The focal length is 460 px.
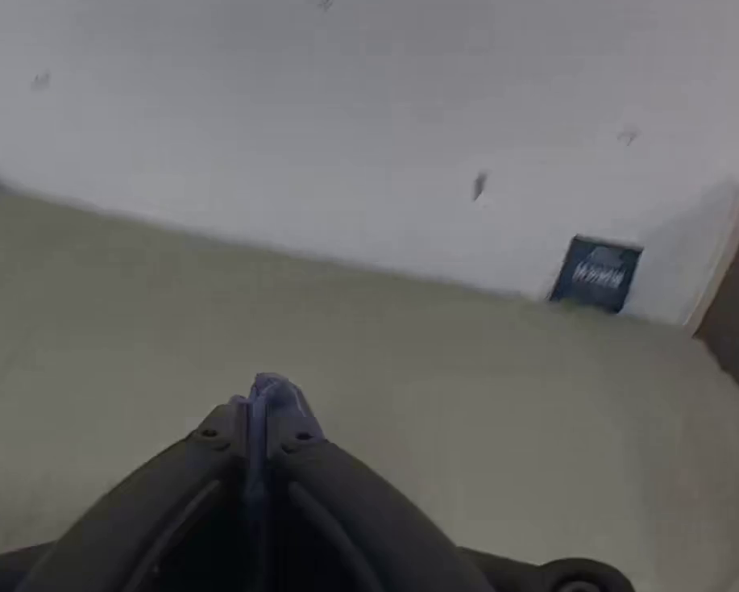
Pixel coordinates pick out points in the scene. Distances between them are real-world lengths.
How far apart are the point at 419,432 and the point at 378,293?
0.30 m

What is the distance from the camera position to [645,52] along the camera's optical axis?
671 mm

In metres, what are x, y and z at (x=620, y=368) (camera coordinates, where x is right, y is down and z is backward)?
(0.438, 0.139, -0.736)

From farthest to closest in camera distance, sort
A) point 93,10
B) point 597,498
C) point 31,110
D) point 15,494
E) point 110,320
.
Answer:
point 31,110 → point 93,10 → point 110,320 → point 597,498 → point 15,494

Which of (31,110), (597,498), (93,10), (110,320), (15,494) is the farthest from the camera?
(31,110)

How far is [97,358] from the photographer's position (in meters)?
0.55

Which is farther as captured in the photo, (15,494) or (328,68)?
(328,68)

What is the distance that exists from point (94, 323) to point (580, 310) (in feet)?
2.90

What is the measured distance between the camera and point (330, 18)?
2.243ft

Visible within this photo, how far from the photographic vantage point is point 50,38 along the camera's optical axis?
27.57 inches

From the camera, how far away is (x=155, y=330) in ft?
2.04

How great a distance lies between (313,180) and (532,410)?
1.833 ft

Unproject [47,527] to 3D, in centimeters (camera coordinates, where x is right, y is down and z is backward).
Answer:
(-29.9, 25.2, -35.0)

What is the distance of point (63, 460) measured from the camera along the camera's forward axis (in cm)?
41.4

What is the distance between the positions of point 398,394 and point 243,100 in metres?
0.58

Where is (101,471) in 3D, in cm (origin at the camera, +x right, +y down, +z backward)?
(-27.5, 20.5, -42.2)

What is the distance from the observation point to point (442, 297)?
0.84 metres

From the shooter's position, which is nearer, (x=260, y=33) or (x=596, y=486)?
(x=596, y=486)

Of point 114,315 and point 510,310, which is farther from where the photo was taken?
point 510,310

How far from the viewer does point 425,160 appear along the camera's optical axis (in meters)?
0.82

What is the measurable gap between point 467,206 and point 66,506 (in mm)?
792

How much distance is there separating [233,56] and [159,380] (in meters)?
0.58

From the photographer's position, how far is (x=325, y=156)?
823mm
